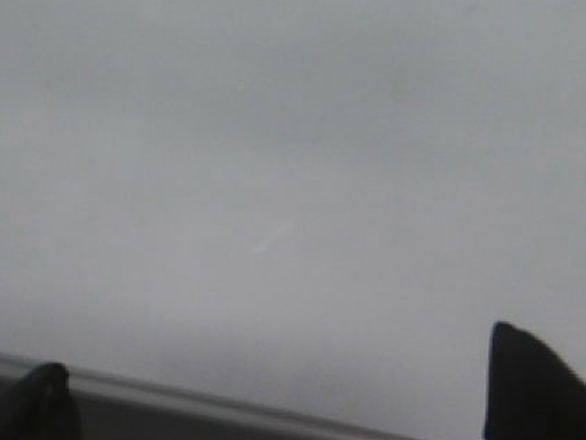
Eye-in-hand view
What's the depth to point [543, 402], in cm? approximately 9.5 cm
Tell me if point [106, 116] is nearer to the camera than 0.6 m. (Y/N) Y
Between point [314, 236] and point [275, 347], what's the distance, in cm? approximately 7.4 cm
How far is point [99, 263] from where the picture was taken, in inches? approximately 14.6 in
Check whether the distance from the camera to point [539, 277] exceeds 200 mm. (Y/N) Y
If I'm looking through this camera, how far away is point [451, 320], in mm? approximately 346 mm
